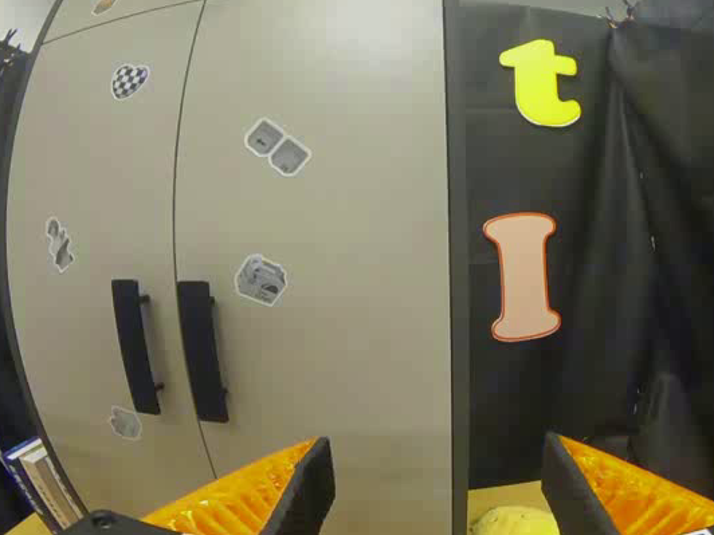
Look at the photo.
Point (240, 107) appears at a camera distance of 35.7 cm.
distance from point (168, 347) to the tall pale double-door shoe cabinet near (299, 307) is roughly 14.2 cm
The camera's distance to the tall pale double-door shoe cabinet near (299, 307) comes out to 36.4 cm.
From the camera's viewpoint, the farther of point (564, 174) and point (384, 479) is point (564, 174).
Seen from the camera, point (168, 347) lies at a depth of 38.2 cm.
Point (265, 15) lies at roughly 34.9 cm from the camera.
